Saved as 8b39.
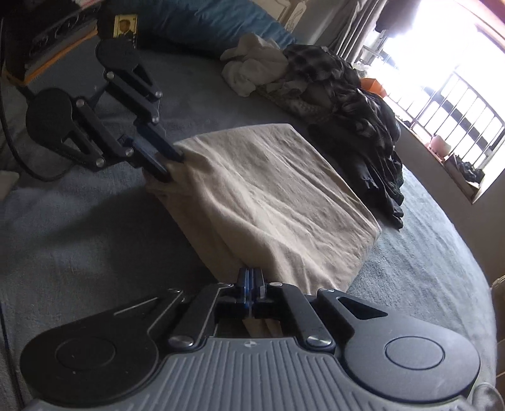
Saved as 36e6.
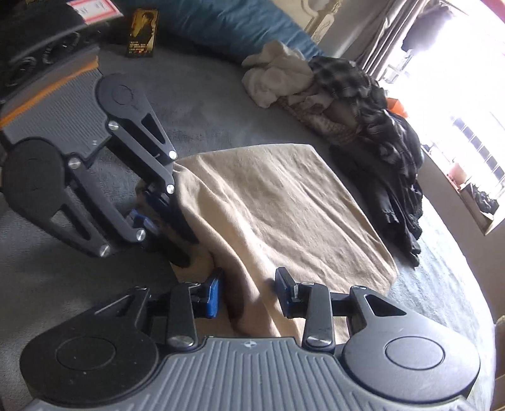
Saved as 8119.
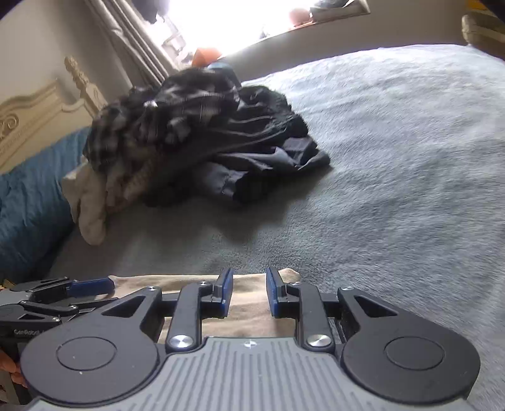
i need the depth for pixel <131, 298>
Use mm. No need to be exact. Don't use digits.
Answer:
seventy-six millimetres
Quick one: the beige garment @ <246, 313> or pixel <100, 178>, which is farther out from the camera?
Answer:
pixel <100, 178>
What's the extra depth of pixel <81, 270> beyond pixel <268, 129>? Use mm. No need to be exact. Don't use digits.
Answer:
sixty-eight millimetres
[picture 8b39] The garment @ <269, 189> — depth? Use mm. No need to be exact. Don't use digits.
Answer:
two hundred fifty-eight millimetres
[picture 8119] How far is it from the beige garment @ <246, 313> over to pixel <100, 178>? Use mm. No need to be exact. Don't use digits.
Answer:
five hundred two millimetres
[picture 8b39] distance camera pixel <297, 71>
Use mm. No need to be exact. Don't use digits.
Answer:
five hundred thirty-one millimetres
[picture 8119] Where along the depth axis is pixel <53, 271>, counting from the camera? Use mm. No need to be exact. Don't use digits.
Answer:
four hundred ninety-seven millimetres
